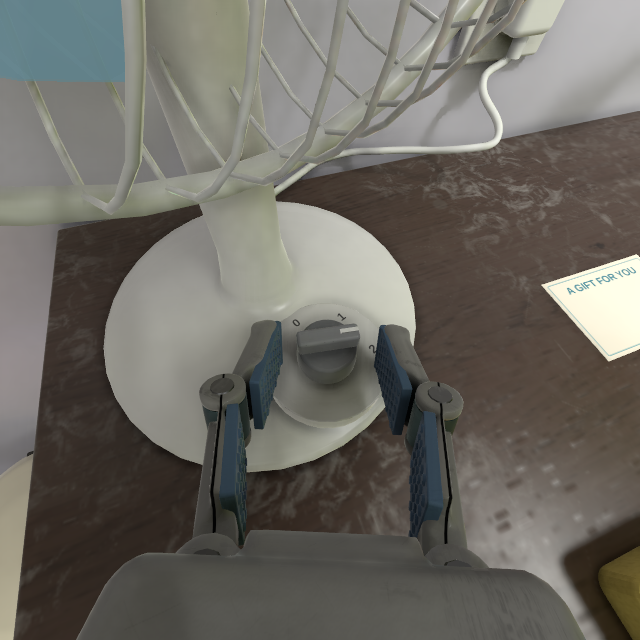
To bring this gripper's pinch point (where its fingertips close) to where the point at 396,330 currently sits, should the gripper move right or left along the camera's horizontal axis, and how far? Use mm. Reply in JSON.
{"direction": "right", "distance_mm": 30}

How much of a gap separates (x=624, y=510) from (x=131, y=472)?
0.270 metres

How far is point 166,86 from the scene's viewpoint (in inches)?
3.37

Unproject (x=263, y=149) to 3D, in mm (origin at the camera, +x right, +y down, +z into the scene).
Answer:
(-21, -63, 111)

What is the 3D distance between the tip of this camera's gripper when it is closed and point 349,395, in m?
0.029

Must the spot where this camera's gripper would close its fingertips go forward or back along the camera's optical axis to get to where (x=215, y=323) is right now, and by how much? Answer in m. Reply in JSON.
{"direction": "forward", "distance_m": 0.039}

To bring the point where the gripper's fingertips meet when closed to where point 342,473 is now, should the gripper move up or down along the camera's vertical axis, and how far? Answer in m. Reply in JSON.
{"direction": "down", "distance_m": 0.068}

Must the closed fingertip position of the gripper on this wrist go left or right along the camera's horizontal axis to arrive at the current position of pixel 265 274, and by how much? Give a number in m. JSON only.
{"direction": "left", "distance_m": 0.033}

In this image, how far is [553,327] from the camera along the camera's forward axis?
0.218 meters

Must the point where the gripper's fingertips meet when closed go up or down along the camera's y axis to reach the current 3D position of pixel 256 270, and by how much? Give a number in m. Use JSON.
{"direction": "up", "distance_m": 0.044}

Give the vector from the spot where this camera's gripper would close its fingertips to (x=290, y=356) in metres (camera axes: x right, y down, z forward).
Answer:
(-0.020, 0.002, 0.028)

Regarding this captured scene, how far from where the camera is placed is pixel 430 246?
256 millimetres

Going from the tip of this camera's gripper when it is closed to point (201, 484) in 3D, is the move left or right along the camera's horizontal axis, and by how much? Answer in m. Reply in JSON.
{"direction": "left", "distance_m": 0.035}

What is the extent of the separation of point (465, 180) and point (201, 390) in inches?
12.60

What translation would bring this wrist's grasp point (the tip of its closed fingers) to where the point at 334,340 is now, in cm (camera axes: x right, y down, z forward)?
(0.3, -0.9, 0.5)

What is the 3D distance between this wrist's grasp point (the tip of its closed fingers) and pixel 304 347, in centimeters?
1.3

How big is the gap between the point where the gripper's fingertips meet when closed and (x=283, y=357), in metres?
0.037

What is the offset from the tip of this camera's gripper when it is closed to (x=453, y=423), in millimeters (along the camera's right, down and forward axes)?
(39, 15, -39)

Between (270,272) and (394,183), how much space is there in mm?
203

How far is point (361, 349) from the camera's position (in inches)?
6.54
